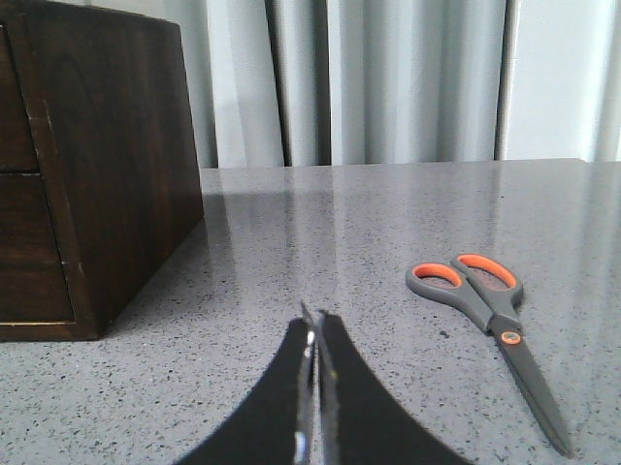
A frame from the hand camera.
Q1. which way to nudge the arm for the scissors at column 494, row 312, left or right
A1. right

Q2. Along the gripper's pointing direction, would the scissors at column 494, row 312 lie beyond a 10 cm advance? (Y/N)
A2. Y.

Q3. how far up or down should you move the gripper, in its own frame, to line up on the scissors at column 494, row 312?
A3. Down: 9.2 cm.

